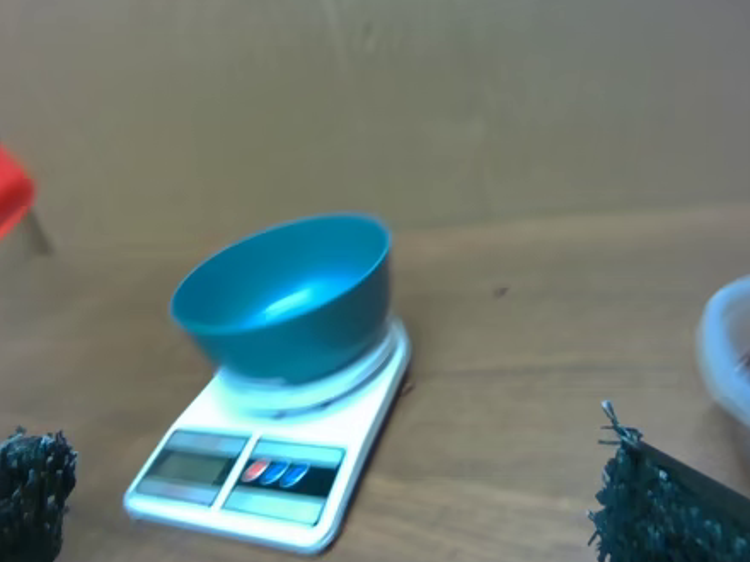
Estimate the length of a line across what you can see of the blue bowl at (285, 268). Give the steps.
Real size ≈ 13.4 cm
Edges: (196, 342), (388, 266)
Apparent size = sqrt((388 - 196)^2 + (342 - 266)^2) = 206 px
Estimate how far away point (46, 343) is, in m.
0.664
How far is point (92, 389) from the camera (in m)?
0.531
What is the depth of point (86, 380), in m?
0.552
